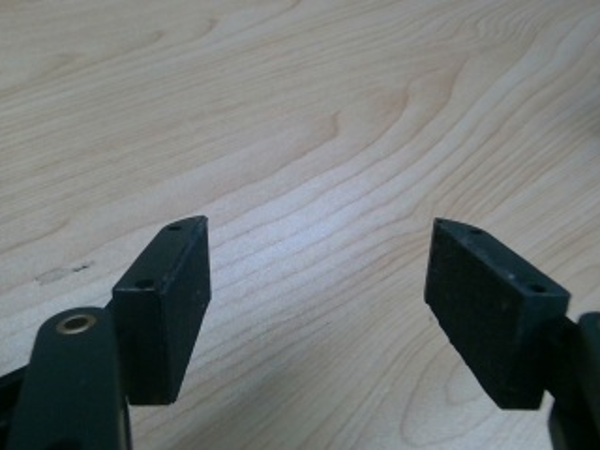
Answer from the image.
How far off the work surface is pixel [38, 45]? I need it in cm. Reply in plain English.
Pixel [38, 45] is 0.0 cm above the work surface.
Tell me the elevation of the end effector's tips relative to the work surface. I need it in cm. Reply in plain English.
The fingertips are 4.1 cm off the work surface.
